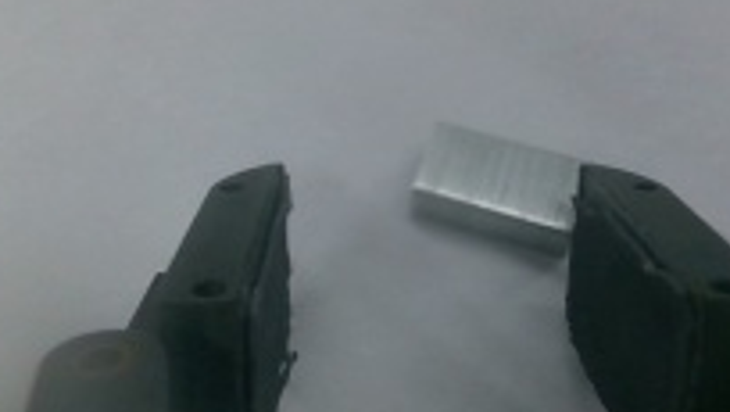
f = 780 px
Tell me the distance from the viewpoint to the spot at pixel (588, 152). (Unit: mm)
Roughly 124mm
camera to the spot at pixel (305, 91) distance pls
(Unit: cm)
Roughly 13.0cm
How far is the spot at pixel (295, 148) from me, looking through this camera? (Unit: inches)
Roughly 4.9in
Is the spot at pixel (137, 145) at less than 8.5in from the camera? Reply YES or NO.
YES
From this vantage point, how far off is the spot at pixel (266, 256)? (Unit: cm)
Roughly 7.8cm
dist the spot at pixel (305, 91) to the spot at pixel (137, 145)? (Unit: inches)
Roughly 1.1in
